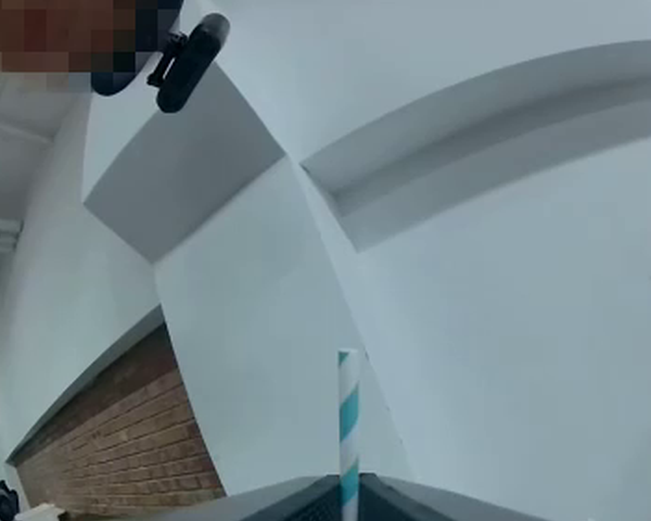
- distance from camera to the straw @ (x=347, y=436): 9.0 centimeters.
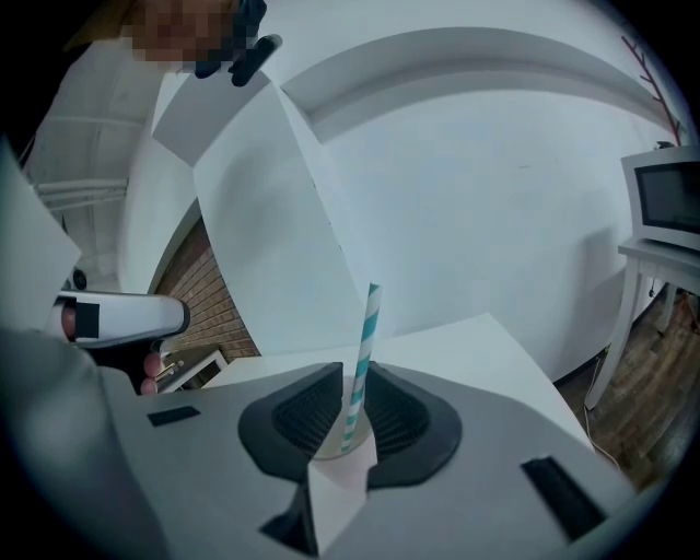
- distance from camera to point (x=298, y=174): 30.4 centimeters.
